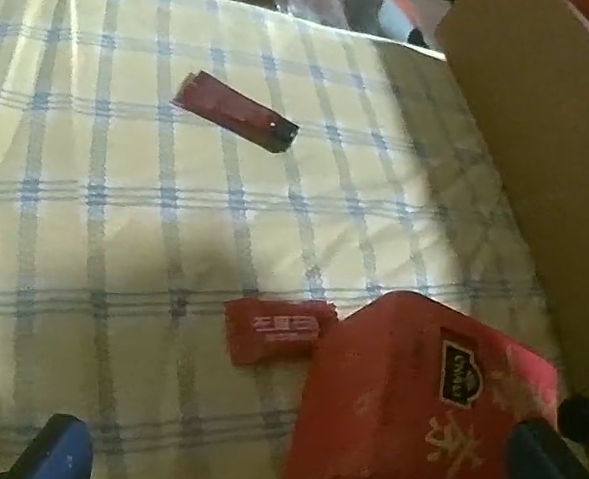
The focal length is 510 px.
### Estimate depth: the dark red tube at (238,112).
about 9.2 inches

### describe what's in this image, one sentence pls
A red box or tin with gold markings, a small red wrapped packet and a slim dark red packet with a black end sit on a checked cloth, with a brown cardboard-like panel on the right.

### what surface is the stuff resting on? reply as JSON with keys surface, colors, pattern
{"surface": "cloth", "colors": ["pale yellow", "blue-grey"], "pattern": "checked"}

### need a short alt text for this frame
Red packets and a red container on a checked cloth, seen from a gripper camera.

